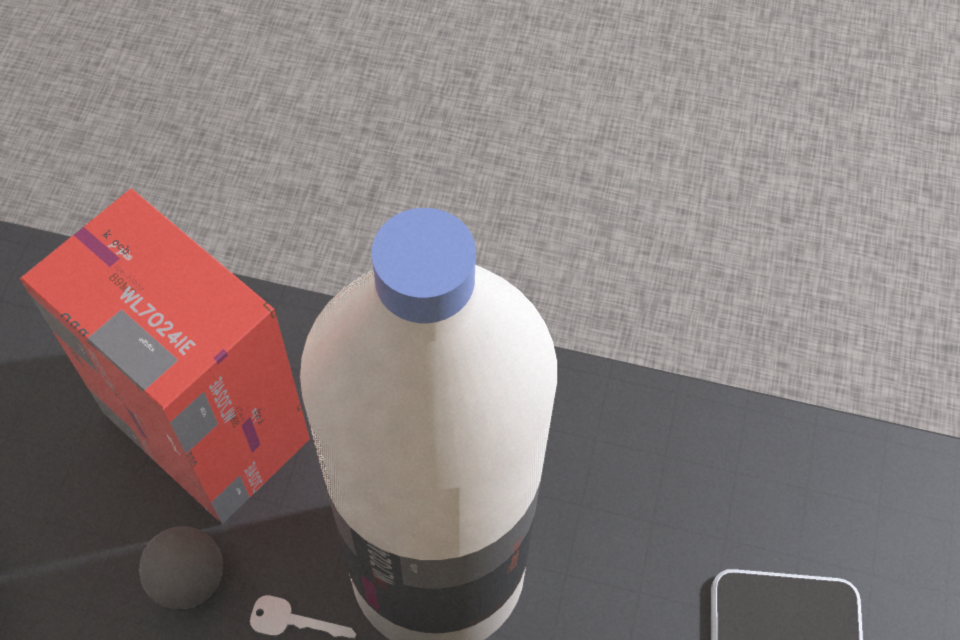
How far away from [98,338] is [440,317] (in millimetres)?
219

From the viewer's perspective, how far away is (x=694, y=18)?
2.02m

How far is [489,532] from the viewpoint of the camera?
18.49 inches

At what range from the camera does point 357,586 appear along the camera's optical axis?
1.902ft

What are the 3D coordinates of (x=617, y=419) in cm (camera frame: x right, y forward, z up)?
(7.4, 67.7, -5.3)

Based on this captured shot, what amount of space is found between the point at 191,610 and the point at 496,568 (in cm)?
18.8

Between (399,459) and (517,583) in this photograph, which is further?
(517,583)

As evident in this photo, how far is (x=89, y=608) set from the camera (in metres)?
0.62

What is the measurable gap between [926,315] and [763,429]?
1.20m

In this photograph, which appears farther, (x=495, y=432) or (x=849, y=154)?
(x=849, y=154)

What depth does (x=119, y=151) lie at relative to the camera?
1881mm

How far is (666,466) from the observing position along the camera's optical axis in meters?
0.67

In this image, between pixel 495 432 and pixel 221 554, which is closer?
pixel 495 432

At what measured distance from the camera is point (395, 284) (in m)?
0.36

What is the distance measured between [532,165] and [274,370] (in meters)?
1.34

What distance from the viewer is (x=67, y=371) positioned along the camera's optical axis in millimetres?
685

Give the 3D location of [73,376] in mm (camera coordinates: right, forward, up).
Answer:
(-220, 683, -31)

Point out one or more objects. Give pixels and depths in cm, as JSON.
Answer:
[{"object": "ball", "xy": [181, 567], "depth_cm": 59.6}, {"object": "bottle", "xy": [431, 430], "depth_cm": 39.7}]
